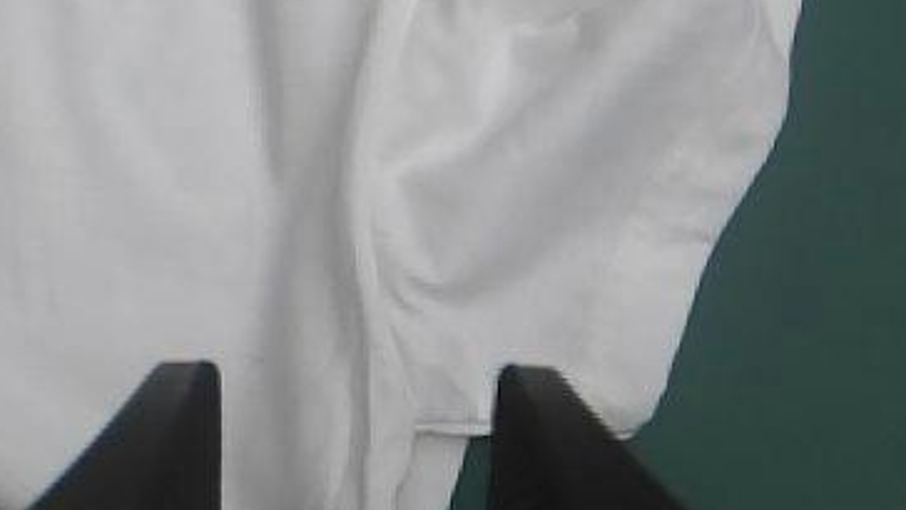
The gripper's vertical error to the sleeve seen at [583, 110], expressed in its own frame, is 1.4 in down.
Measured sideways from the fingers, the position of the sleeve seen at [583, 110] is 2.4 in to the right.
